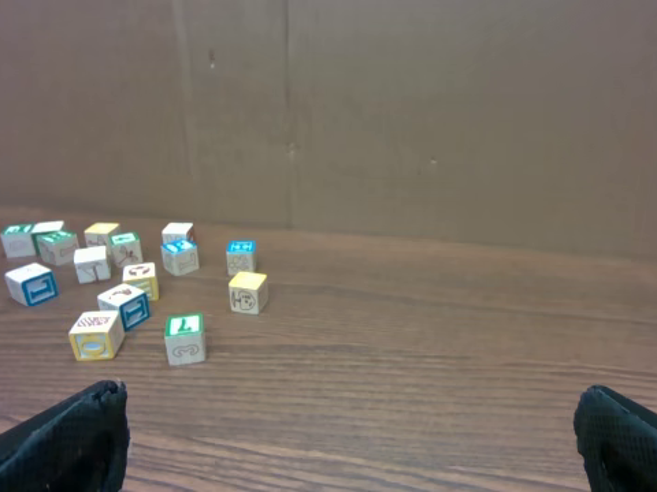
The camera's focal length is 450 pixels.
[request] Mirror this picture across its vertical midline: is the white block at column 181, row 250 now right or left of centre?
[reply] right
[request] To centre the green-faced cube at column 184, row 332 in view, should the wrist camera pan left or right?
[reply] left
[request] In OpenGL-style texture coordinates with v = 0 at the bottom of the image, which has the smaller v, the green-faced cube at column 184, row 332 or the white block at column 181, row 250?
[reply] the green-faced cube
